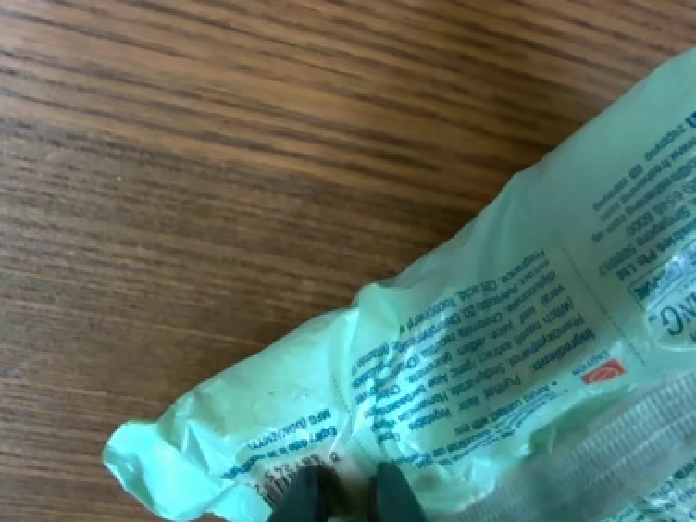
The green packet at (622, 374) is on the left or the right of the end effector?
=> For the green packet at (622, 374), it's right.
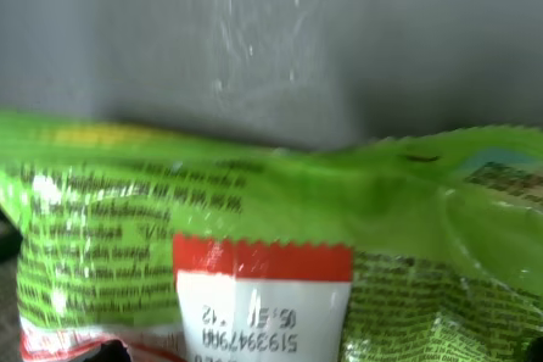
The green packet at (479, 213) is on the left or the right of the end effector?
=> For the green packet at (479, 213), it's right.
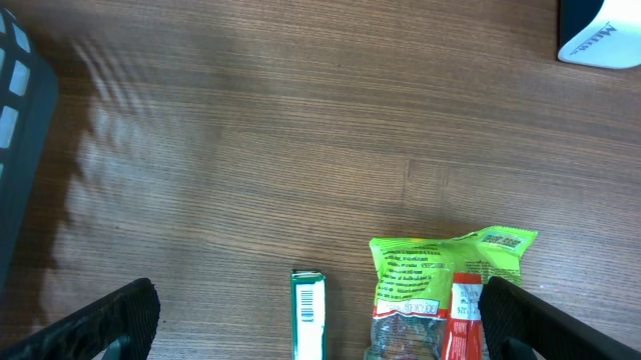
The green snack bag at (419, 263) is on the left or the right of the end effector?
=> For the green snack bag at (419, 263), it's right.
